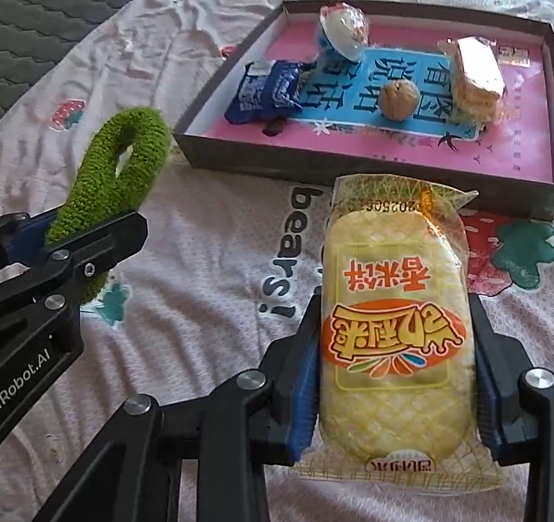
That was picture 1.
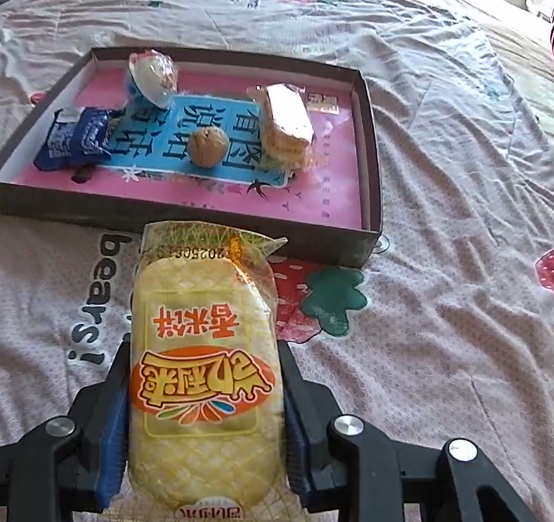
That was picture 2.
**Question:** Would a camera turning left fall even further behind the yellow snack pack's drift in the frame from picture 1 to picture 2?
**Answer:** No

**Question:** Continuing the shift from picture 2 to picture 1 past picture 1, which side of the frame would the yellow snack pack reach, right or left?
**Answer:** Right

